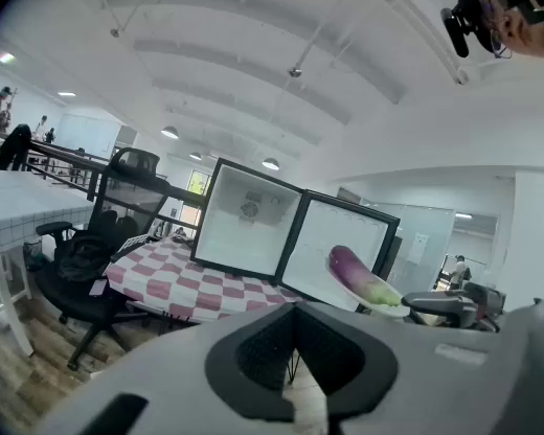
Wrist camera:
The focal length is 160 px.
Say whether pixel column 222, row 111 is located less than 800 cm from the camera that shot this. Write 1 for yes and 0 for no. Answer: 1
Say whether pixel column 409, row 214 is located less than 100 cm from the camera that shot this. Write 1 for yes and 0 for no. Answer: 0
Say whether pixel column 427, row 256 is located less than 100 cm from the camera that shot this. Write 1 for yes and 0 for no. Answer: 0
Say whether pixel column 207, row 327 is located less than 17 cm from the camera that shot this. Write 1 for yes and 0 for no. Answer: 1
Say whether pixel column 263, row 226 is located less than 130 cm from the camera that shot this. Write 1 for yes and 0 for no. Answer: 1
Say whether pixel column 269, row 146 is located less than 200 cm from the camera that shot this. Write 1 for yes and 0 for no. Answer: 0
